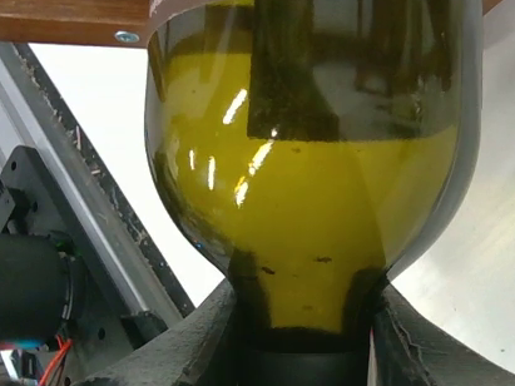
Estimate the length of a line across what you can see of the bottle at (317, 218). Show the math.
True size ≈ 5.8 cm
Edge pixels: (173, 218), (449, 218)
Size in pixels = 449 − 173 = 276 px
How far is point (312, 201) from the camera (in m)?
0.099
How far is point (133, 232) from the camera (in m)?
0.292
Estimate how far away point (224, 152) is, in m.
0.100
